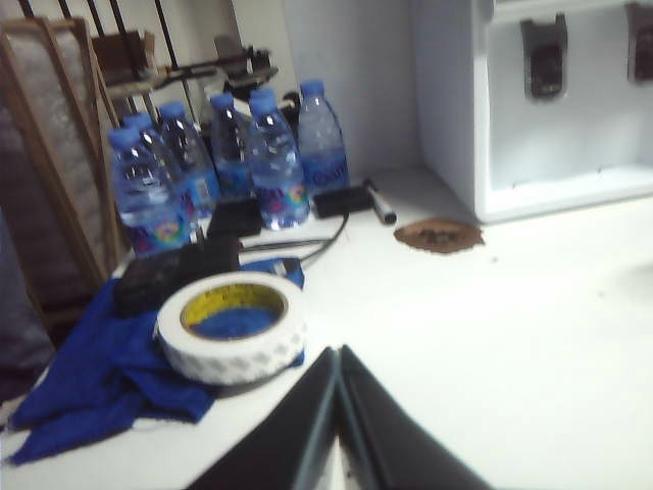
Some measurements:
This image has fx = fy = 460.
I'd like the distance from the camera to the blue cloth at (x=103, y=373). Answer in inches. Depth: 15.0 in.
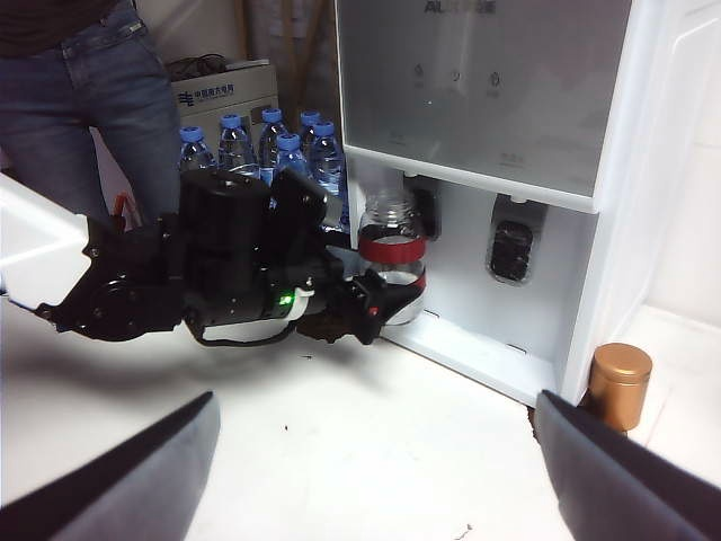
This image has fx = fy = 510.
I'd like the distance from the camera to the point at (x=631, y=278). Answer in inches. Depth: 19.3 in.
